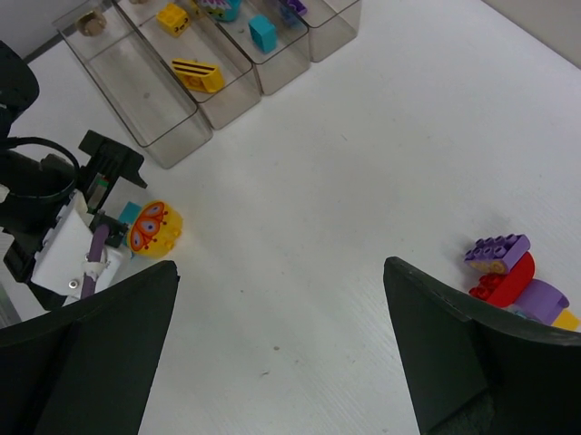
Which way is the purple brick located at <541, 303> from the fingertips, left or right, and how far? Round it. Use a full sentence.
Measured left/right from the fingertips, the purple brick located at <541, 303> sits 0.22 metres right.
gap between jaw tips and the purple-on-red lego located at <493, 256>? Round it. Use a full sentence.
The distance separating the purple-on-red lego located at <493, 256> from the fingertips is 0.26 metres.
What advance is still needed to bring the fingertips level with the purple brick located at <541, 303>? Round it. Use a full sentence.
Measured along the approach axis, the fingertips are short of the purple brick located at <541, 303> by 0.06 metres.
